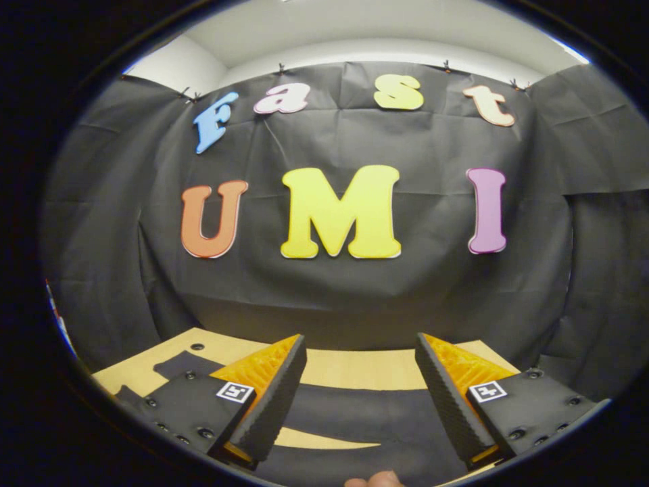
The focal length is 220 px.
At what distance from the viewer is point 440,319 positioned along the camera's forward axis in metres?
0.59

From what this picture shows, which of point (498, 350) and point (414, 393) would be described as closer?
point (414, 393)

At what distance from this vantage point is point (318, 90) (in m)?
0.68

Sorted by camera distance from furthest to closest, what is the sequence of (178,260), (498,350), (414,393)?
1. (178,260)
2. (498,350)
3. (414,393)

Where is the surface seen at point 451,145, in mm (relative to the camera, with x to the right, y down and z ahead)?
(420, -392, 578)

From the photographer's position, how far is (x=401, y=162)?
60.7 centimetres

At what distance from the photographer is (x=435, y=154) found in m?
0.59

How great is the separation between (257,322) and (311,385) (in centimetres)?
32.9

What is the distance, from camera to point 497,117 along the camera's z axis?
50.4cm

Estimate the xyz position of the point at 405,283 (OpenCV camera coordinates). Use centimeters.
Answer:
(23.3, 13.4, 58.6)

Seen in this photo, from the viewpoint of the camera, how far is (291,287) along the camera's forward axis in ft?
2.16

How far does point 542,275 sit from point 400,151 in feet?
2.46

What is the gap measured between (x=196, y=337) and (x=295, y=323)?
45.8 centimetres

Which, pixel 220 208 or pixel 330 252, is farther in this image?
pixel 220 208

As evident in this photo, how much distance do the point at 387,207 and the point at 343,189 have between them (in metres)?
0.15

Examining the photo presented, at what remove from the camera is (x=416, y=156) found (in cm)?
60.1

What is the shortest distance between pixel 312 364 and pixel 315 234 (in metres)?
0.46

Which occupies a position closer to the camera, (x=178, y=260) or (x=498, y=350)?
(x=498, y=350)

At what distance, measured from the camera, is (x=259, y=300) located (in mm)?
682

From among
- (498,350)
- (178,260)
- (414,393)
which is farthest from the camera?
(178,260)

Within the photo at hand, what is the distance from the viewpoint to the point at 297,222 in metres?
0.66

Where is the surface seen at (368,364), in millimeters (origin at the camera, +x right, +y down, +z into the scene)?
(118, 413, 543)

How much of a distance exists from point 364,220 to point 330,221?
0.327 feet
